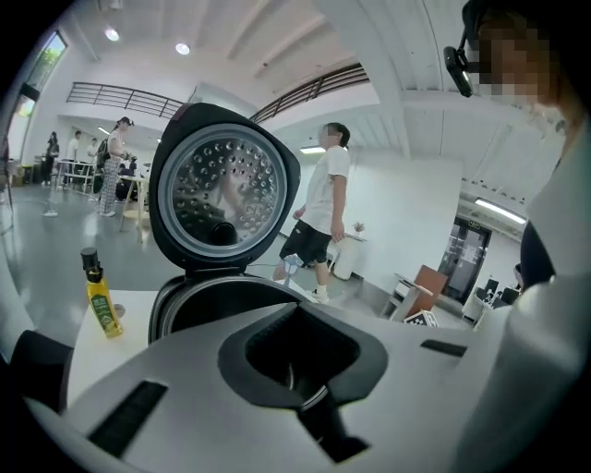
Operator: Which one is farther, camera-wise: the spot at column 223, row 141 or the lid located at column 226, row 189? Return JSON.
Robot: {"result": "lid located at column 226, row 189"}
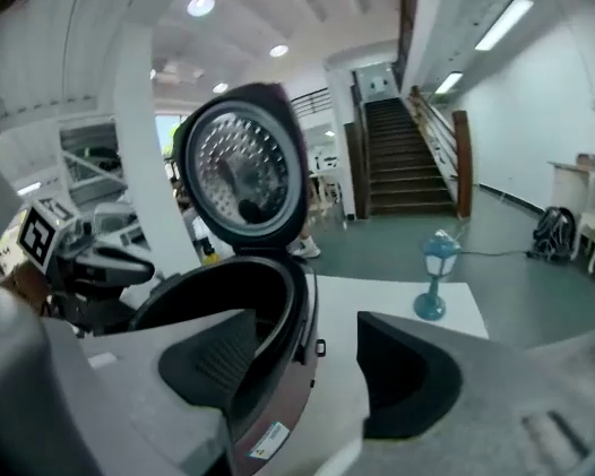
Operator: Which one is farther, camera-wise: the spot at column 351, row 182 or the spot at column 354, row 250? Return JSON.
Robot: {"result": "spot at column 351, row 182"}
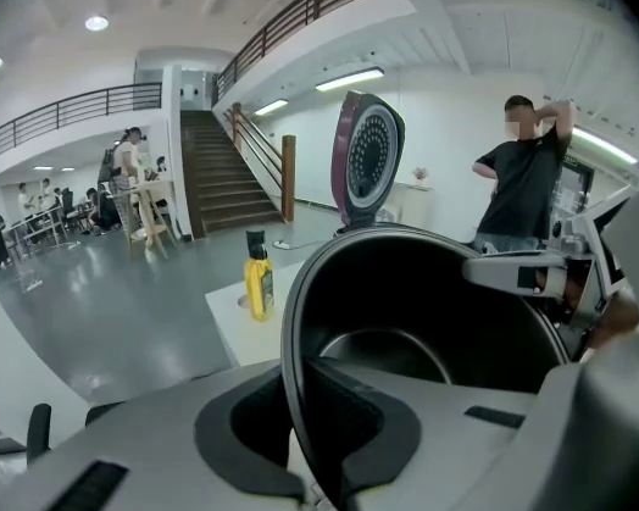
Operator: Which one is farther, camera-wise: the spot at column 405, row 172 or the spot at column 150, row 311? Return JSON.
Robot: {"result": "spot at column 405, row 172"}
